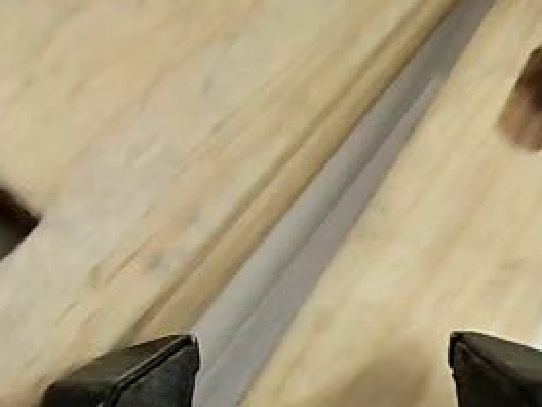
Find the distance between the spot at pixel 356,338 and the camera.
~103 millimeters.
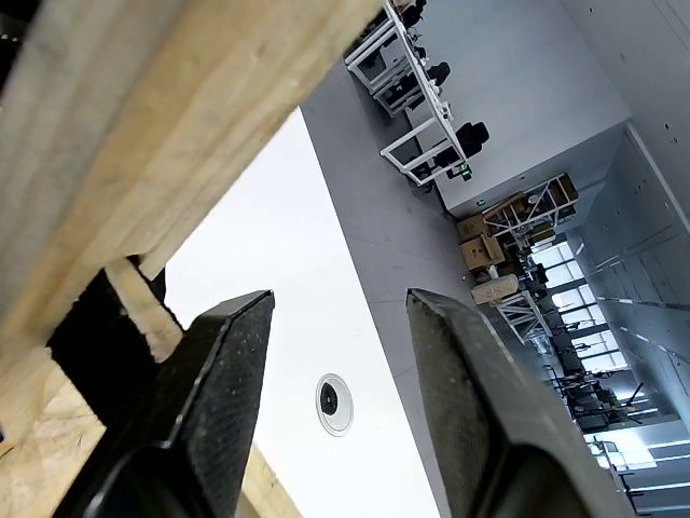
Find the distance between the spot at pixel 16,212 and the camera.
~56 millimeters.
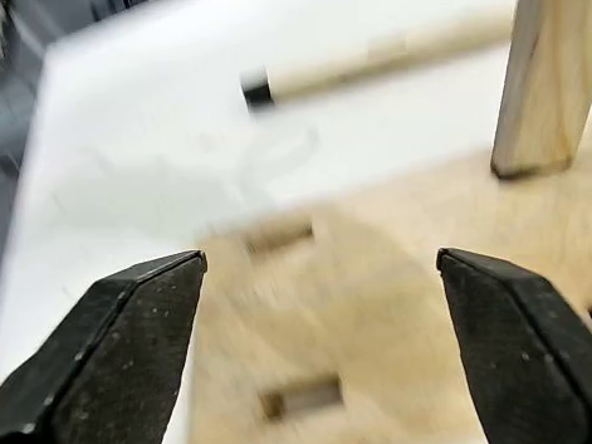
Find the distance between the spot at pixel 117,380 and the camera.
~63 millimeters.
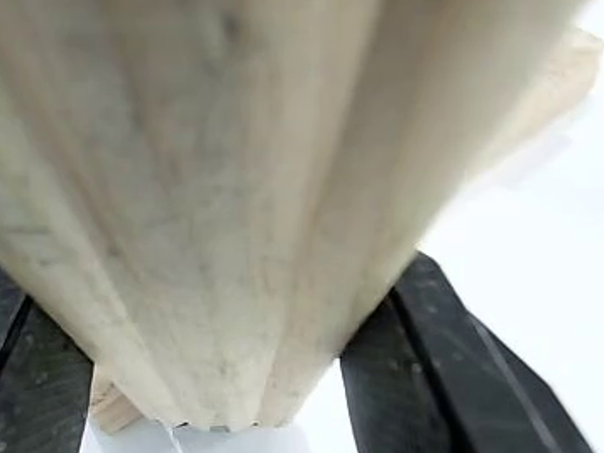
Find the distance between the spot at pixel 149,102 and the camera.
~40 millimeters.
